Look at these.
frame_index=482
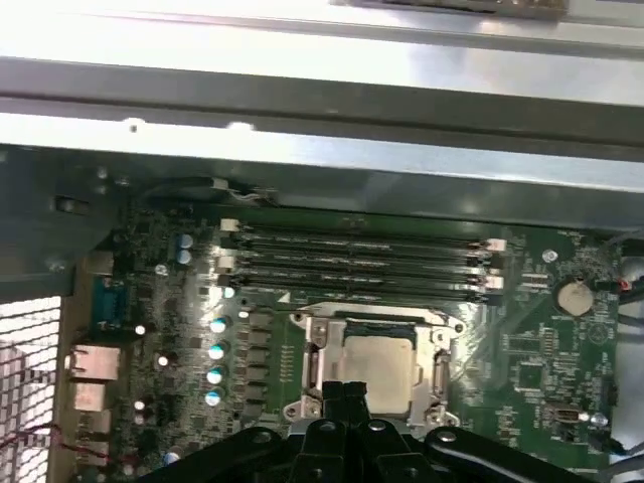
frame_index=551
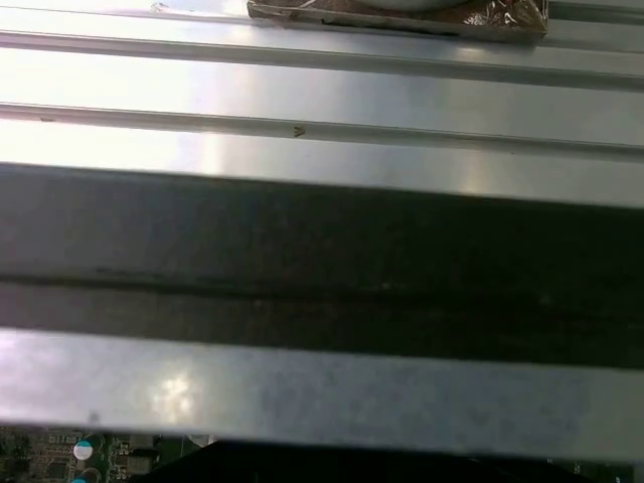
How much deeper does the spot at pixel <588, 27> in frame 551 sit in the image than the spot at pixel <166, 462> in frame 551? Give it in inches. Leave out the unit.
2.0
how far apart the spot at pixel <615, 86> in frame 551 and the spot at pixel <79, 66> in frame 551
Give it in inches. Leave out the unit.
11.4
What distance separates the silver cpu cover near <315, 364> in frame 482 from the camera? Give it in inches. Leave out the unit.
9.0
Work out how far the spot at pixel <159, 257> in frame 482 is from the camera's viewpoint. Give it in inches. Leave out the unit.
9.2
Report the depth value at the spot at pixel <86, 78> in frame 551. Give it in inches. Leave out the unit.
8.4
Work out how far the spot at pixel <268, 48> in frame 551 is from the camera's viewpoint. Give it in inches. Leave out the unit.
8.4
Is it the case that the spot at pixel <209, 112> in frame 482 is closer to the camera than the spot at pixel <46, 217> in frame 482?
yes
